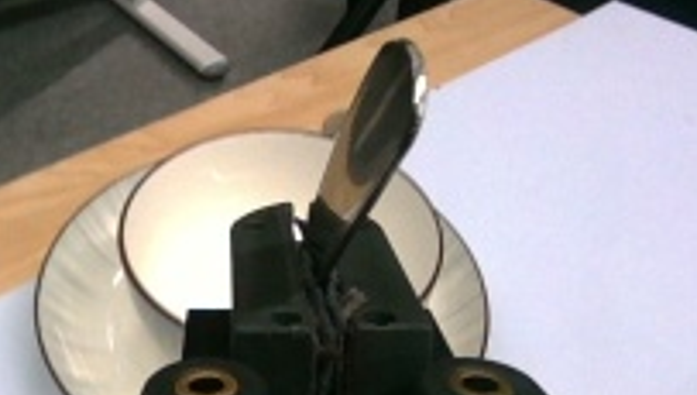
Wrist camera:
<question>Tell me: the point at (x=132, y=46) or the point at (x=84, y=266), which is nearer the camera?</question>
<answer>From the camera's viewpoint, the closer of the point at (x=132, y=46) and the point at (x=84, y=266) is the point at (x=84, y=266).</answer>
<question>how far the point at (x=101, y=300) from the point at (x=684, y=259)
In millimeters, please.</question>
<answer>The direct distance between the point at (x=101, y=300) and the point at (x=684, y=259) works out to 279 mm.</answer>
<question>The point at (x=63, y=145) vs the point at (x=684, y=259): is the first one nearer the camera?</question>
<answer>no</answer>
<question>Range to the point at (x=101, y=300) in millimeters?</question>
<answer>Along the camera's viewing axis, the point at (x=101, y=300) is 305 mm out.</answer>
